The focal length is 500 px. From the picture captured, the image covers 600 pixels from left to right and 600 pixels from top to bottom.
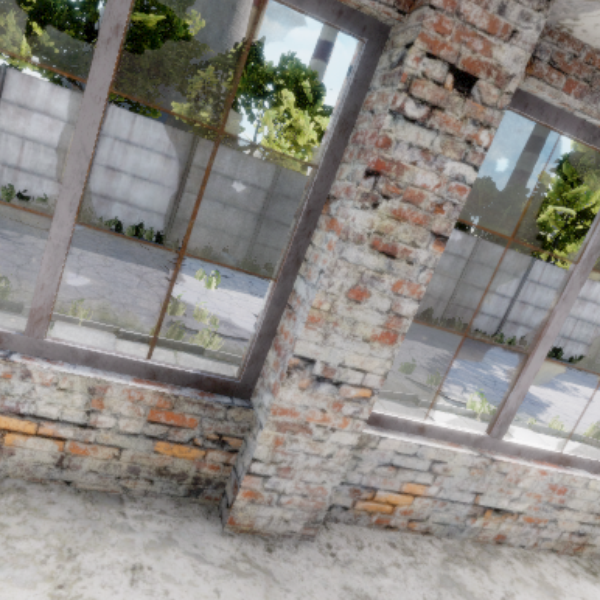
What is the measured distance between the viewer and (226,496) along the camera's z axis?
3.00m

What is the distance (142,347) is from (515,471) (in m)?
5.79

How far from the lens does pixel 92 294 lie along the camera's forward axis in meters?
9.28

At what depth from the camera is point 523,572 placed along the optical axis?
3.81 m

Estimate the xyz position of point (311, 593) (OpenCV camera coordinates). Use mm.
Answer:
(42, 1587, 2752)

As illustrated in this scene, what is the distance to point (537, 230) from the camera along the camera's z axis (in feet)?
81.3

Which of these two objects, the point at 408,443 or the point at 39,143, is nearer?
the point at 408,443

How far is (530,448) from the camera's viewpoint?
3958 mm

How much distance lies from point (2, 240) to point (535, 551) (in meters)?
11.0

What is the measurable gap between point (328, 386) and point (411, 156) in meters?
1.28

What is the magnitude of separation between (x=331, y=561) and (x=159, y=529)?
42.1 inches

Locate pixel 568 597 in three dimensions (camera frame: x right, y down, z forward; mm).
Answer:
(1808, 2051, 3746)

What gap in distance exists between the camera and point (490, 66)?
2.52 metres

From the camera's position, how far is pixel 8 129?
46.5 ft

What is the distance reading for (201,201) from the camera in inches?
663

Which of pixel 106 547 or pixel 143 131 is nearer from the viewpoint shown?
pixel 106 547

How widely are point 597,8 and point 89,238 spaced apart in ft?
43.3

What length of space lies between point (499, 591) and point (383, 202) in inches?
107

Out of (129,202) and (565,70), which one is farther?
(129,202)

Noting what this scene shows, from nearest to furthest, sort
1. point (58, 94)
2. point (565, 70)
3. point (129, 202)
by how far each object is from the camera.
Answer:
point (565, 70), point (58, 94), point (129, 202)

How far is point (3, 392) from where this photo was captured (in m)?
2.42

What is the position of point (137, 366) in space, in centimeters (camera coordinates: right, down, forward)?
(-94, 37, 274)

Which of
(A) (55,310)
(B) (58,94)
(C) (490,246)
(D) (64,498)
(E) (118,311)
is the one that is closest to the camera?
(D) (64,498)
